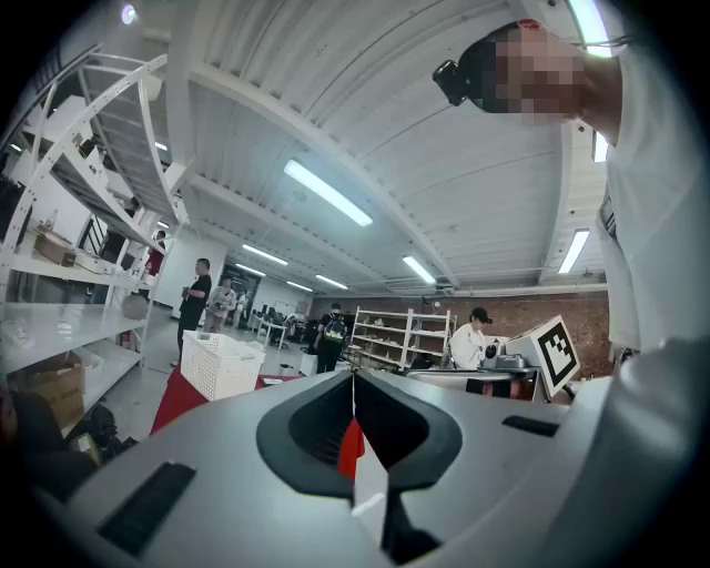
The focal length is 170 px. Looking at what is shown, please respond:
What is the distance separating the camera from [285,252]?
4840 mm

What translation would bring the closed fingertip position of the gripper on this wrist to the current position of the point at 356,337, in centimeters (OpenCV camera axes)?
(11.1, 164.8, 543.8)

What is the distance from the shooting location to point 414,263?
297.8 centimetres

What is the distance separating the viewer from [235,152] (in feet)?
5.42

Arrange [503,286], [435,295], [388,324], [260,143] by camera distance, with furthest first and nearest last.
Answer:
[388,324] > [435,295] > [503,286] > [260,143]

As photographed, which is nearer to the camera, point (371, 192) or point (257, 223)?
point (371, 192)

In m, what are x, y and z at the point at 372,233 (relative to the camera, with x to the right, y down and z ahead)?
(0.361, -1.029, 3.084)

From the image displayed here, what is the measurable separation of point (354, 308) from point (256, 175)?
492.5 cm

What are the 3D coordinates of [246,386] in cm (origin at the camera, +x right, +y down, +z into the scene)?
(-49.6, 46.3, 64.1)

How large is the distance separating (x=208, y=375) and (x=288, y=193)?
2723 mm

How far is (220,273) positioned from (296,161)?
5.29 m

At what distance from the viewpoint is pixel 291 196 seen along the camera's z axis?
248.2 centimetres

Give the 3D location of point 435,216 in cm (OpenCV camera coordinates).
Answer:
(121.9, -105.2, 223.7)

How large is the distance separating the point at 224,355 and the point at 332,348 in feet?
7.75

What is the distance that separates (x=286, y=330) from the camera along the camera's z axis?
5.60m

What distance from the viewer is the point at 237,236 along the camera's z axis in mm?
4272

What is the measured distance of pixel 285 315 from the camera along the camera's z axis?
5.98m

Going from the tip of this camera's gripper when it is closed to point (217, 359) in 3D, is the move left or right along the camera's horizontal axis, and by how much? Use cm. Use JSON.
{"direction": "left", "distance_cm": 51.3}

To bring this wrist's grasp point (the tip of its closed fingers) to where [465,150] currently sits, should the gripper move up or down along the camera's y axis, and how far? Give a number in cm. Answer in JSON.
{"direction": "up", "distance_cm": 141.6}

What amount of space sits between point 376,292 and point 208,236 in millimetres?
6081

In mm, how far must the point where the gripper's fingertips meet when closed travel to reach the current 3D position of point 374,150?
2076

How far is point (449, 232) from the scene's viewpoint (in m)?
2.47

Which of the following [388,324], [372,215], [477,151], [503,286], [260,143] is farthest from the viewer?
[388,324]

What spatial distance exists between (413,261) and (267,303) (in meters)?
4.98

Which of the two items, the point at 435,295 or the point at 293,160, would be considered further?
the point at 435,295

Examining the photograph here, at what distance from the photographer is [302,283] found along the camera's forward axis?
5.88m

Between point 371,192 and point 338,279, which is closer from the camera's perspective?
point 371,192
